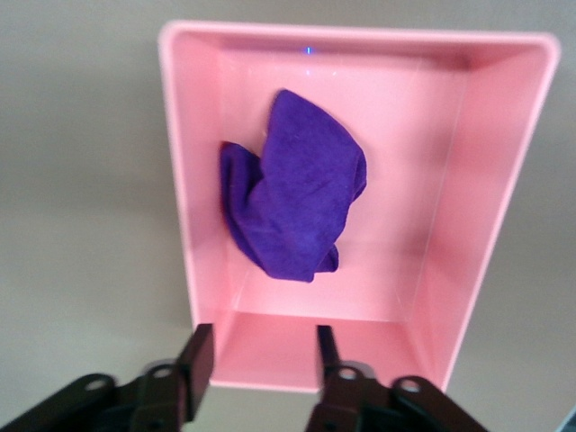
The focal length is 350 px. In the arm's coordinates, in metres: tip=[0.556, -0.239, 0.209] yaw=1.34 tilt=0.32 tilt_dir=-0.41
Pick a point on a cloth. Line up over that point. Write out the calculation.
Cloth: at (297, 198)
Spot straight below the gripper: (286, 213)
Offset right in the picture ≈ 0.009 m
Offset up in the picture ≈ 0.012 m
Picture right, in the arm's axes = (cos(yaw), sin(yaw)) = (cos(1.34), sin(1.34)) = (0.229, 0.973)
Picture up, in the arm's axes = (-sin(yaw), cos(yaw)) = (-0.973, 0.229)
Move = offset right × picture right + offset up × picture up = 0.009 × (0.229, 0.973) + 0.012 × (-0.973, 0.229) = (-0.010, 0.012) m
New position = tip + move = (0.556, -0.239) + (-0.010, 0.012) = (0.546, -0.227) m
Distance to move = √((-0.010)² + 0.012²) = 0.016 m
Lined up before the move (within 0.02 m)? 0.016 < 0.02, so yes
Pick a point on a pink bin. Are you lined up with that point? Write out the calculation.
Pink bin: at (503, 181)
Spot straight below the gripper: (286, 213)
Offset right in the picture ≈ 0.162 m
Offset up in the picture ≈ 0.039 m
Picture right, in the arm's axes = (cos(yaw), sin(yaw)) = (cos(1.34), sin(1.34)) = (0.229, 0.973)
Picture up, in the arm's axes = (-sin(yaw), cos(yaw)) = (-0.973, 0.229)
Move = offset right × picture right + offset up × picture up = 0.162 × (0.229, 0.973) + 0.039 × (-0.973, 0.229) = (-0.001, 0.167) m
New position = tip + move = (0.556, -0.239) + (-0.001, 0.167) = (0.555, -0.072) m
Distance to move = √((-0.001)² + 0.167²) = 0.167 m
Lined up (within 0.02 m)? 0.167 ≥ 0.02, so no
